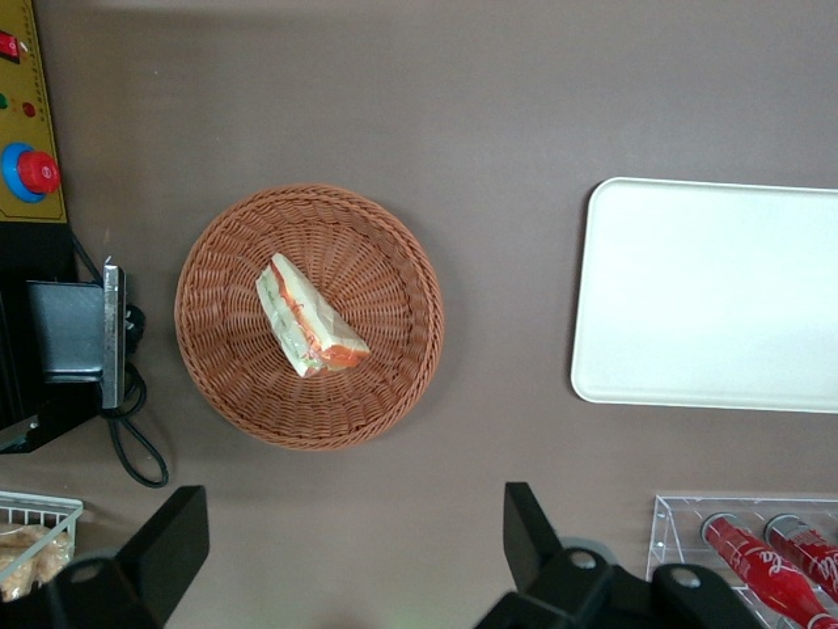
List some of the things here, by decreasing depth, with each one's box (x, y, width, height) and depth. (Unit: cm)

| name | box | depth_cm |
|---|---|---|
| clear plastic bin | [647, 495, 191, 133] | 65.5 |
| red soda bottle | [765, 514, 73, 87] | 63.5 |
| white plastic basket | [0, 491, 84, 91] | 62.8 |
| white tray | [571, 178, 267, 235] | 59.9 |
| brown wicker basket | [175, 185, 269, 264] | 58.0 |
| red soda bottle | [702, 514, 136, 115] | 53.8 |
| wrapped sandwich | [257, 253, 112, 124] | 48.8 |

